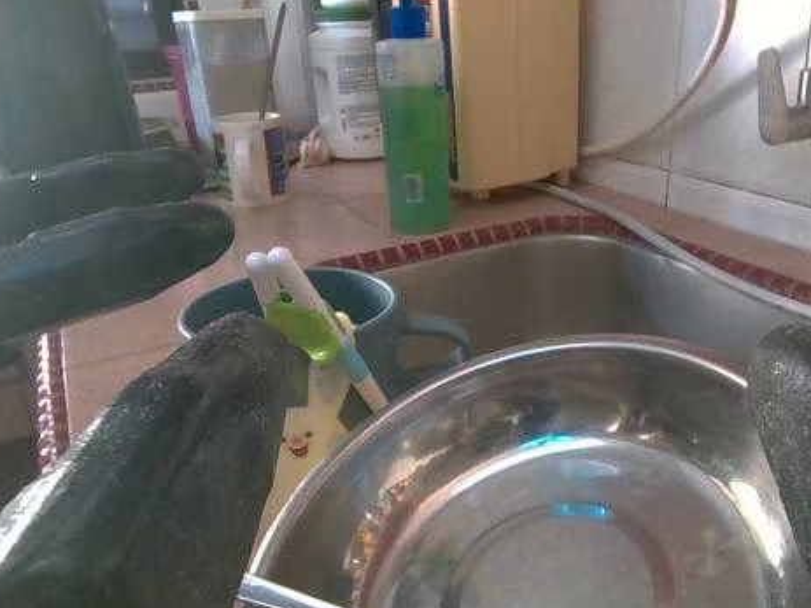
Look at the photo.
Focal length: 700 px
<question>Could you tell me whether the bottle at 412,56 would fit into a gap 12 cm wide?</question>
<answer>yes</answer>
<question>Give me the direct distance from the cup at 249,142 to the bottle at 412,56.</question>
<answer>roughly 23.2 cm</answer>
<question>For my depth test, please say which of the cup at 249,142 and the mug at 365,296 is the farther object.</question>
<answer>the cup</answer>
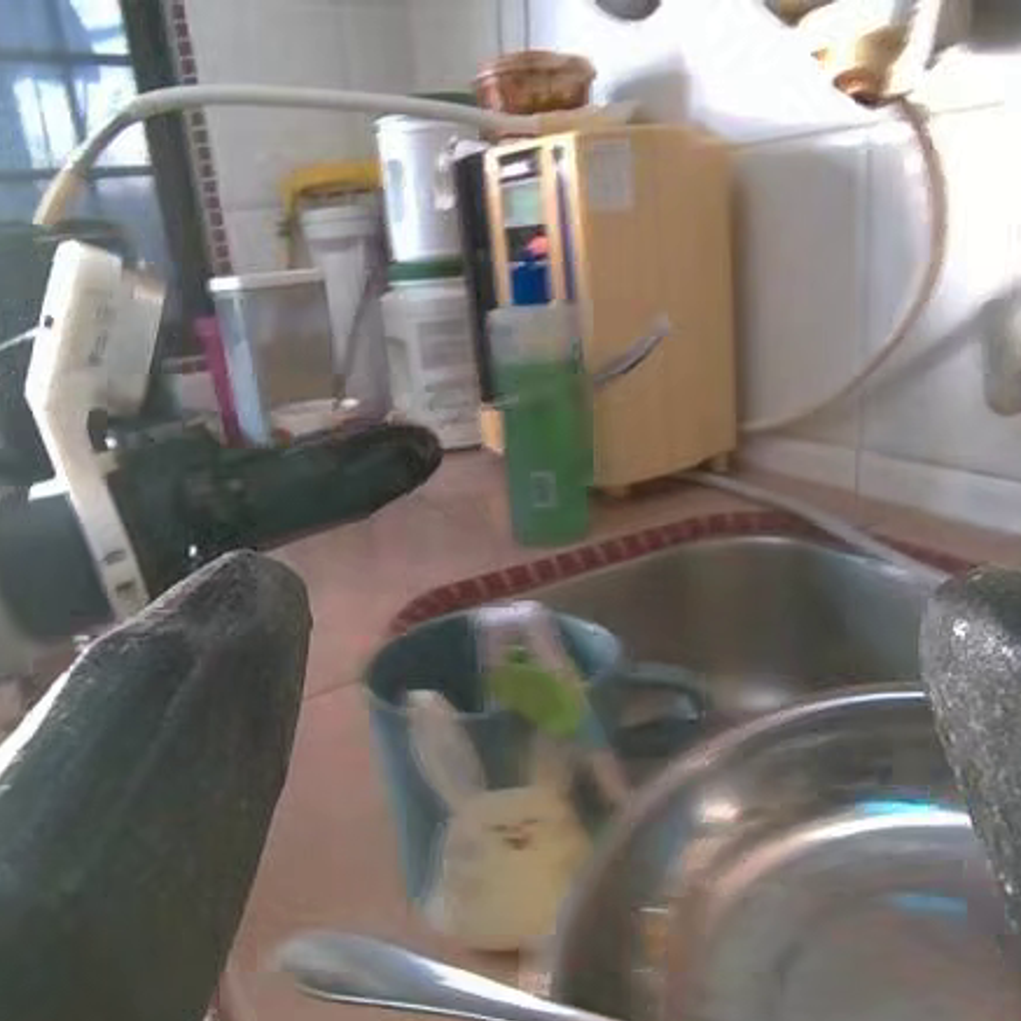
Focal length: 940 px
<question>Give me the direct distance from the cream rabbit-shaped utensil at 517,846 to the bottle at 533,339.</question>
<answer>roughly 44.2 cm</answer>
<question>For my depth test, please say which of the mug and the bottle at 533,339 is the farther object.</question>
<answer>the bottle</answer>
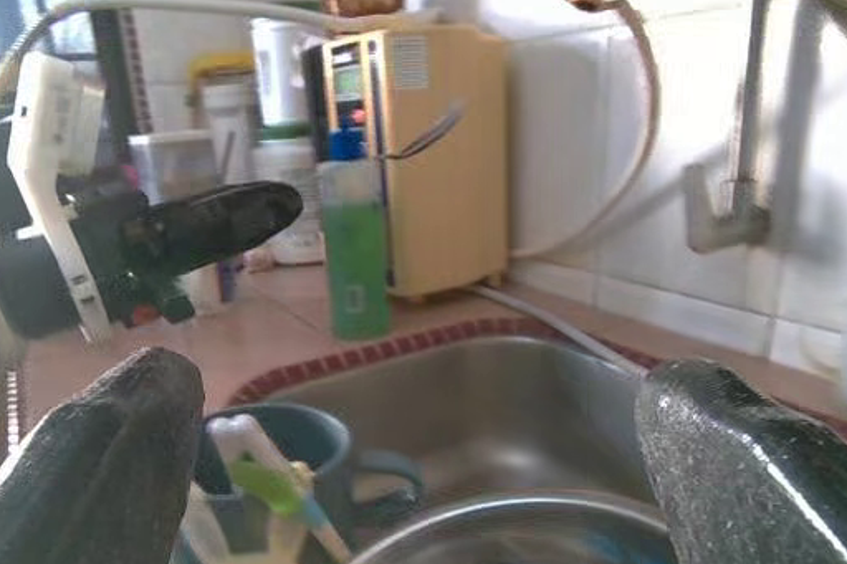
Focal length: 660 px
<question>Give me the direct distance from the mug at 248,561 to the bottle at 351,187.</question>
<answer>roughly 43.9 cm</answer>
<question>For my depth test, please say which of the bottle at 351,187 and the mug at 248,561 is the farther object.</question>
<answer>the bottle</answer>
